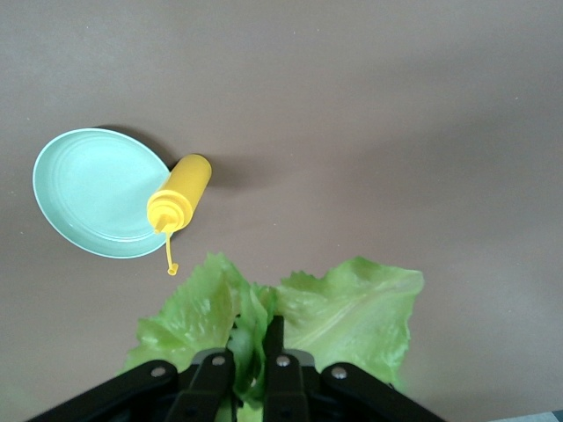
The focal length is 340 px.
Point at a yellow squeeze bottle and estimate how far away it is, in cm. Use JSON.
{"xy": [180, 202], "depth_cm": 35.0}
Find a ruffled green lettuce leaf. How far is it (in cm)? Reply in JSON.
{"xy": [352, 308], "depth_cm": 15.5}
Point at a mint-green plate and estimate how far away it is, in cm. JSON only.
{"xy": [89, 188], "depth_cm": 48.5}
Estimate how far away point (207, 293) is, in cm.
14.6
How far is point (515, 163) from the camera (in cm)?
48.4
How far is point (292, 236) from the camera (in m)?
0.53
